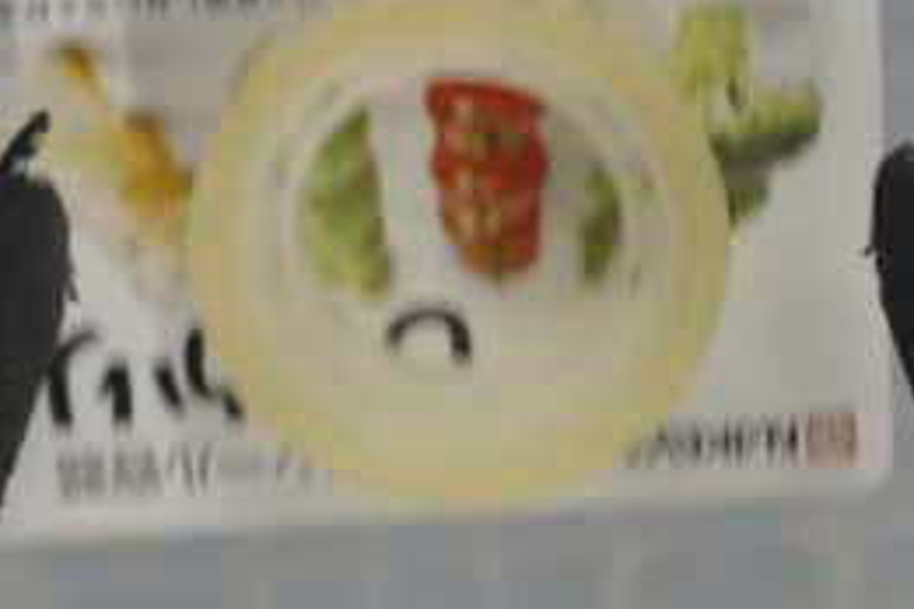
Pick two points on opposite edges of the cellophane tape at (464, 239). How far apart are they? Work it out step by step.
Real span: about 4.4 cm
Edge pixels: (190, 241), (726, 241)
Span in the image = 726 - 190 = 536 px
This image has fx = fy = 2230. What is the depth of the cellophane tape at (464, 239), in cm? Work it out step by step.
Depth = focal length * real span / span in the image = 2230 * 4.4 / 536 = 18.3 cm
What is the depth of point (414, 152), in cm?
18.3
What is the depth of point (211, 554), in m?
0.193
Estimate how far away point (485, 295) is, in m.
0.185
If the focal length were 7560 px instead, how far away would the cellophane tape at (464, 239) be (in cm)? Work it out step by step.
Depth = focal length * real span / span in the image = 7560 * 4.4 / 536 = 62.1 cm
